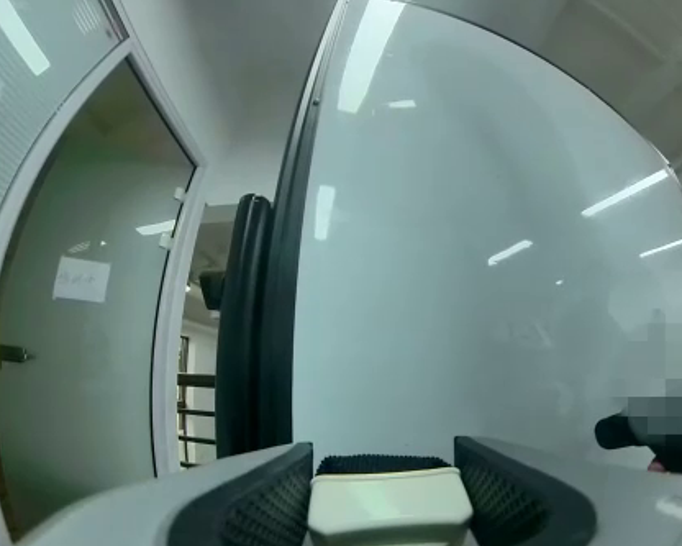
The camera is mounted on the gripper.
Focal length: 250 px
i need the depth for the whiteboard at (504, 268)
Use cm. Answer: Approx. 16.2cm
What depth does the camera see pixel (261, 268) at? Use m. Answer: Approx. 0.141m
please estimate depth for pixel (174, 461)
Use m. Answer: Approx. 1.005m
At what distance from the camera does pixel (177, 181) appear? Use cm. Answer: Approx. 145.2cm
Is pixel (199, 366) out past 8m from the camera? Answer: No
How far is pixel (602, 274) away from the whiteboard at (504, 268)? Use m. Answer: Approx. 0.144m
